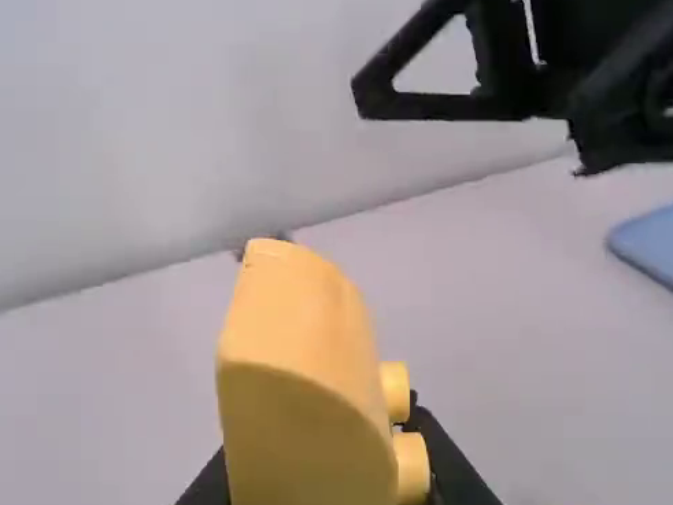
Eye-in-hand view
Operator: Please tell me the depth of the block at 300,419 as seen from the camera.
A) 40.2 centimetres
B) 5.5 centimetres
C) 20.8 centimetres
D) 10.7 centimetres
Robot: B)
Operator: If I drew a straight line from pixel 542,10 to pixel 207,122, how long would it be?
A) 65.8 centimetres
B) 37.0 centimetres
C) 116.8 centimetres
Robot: B)
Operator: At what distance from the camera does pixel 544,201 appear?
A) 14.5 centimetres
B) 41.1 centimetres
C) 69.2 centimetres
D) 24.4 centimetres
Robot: C)
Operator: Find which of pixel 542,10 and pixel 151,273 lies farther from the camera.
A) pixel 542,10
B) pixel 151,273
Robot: B)
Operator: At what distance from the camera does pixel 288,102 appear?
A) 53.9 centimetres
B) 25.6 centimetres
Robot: A)
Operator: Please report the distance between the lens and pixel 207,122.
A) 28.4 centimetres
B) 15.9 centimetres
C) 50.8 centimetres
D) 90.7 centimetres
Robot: C)
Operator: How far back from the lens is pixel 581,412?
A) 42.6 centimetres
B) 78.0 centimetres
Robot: A)
